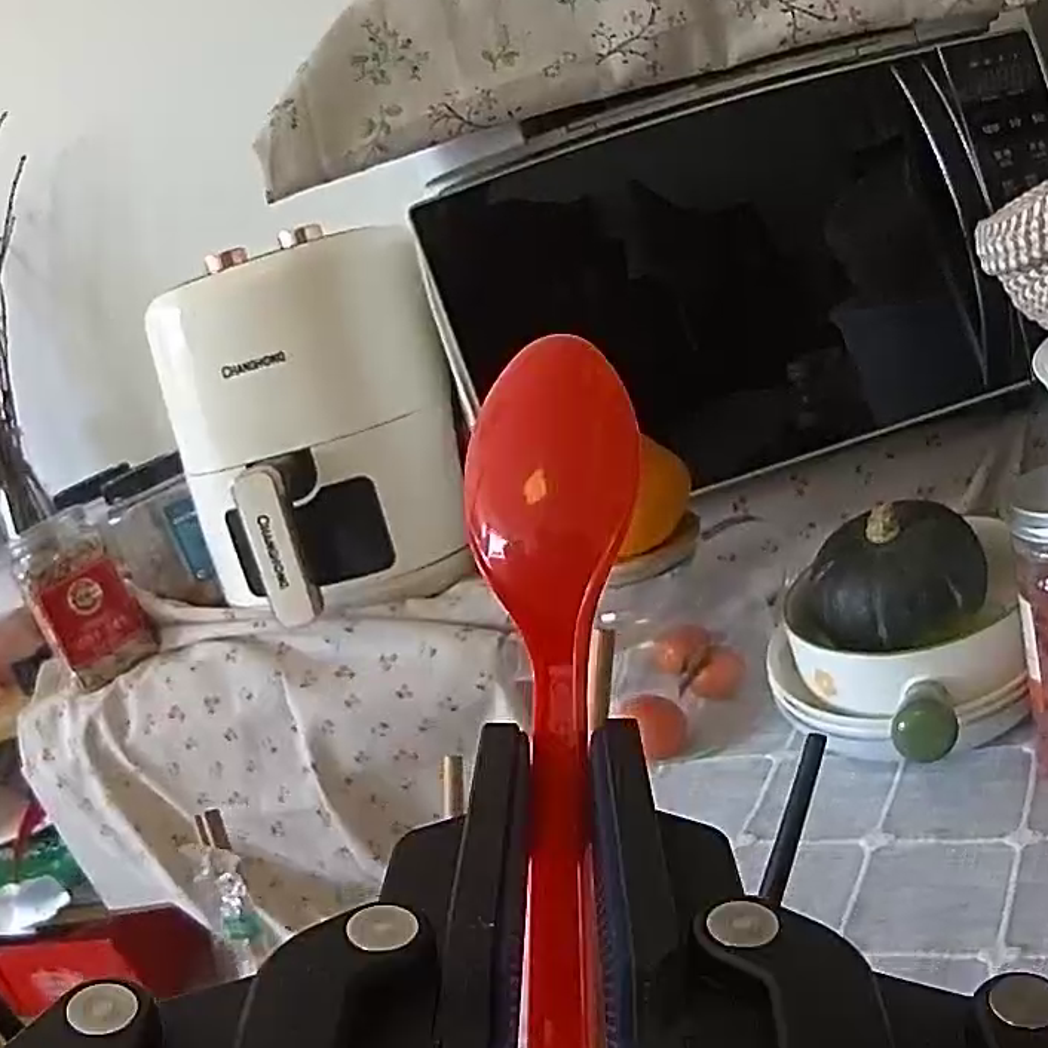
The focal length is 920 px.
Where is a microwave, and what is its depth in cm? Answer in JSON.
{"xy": [760, 238], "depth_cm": 55.7}
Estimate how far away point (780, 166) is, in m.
0.540
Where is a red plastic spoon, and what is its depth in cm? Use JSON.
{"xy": [554, 453], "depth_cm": 12.9}
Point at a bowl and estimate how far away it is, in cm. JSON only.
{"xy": [967, 667], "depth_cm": 40.0}
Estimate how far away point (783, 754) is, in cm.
49.2
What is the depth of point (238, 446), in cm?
65.5
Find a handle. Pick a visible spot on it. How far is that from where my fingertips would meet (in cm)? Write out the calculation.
Where the fingertips would meet: pixel (573, 768), depth ≈ 12.9 cm
Handle: pixel (257, 493), depth ≈ 60.5 cm
Forward = object depth − fingertip depth = 60.5 − 12.9 = 47.6 cm
Right of the fingertips ≈ -21.3 cm
Down from the fingertips ≈ -5.2 cm
Straight-line distance = √(forward² + right² + down²) = √(47.6² + (-21.3)² + (-5.2)²) = 52.4 cm
